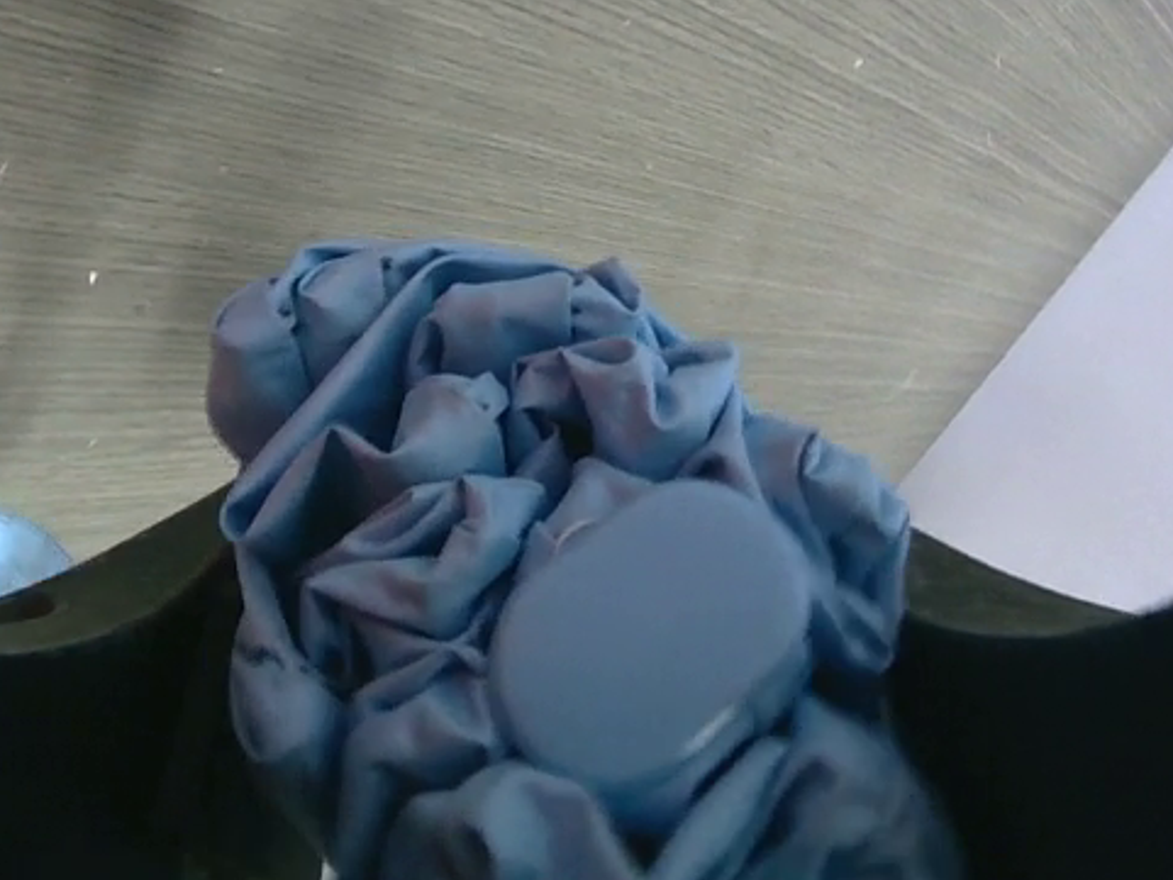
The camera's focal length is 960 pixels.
Given that the fabric near (437, 405) won't move, must the oval blue cap near (652, 649) go left or right to reach it?
1: right 2: left
=> 2
Which way, up or down in the image, would the fabric near (437, 405) have to slide to end up at the oval blue cap near (652, 649)?
1: up 2: down
=> 2
Is the measured width of the oval blue cap near (652, 649) below 1 centimetre?
1: Yes 2: No
=> 2
